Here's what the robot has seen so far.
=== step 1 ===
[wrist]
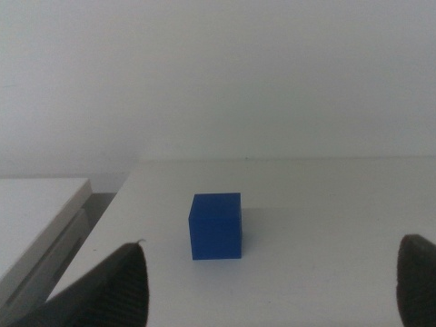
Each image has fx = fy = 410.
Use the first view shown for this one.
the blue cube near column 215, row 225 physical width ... 5 centimeters
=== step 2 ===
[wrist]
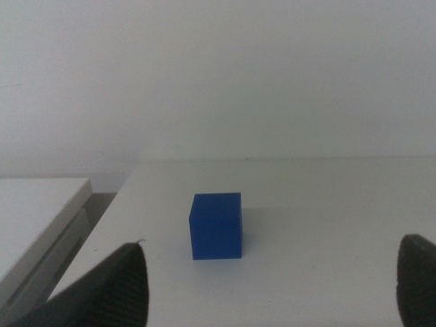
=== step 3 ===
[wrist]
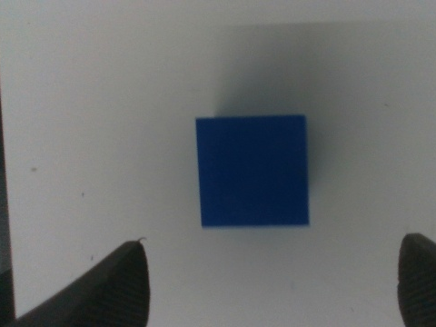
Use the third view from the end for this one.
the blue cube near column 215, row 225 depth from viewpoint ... 41 centimeters
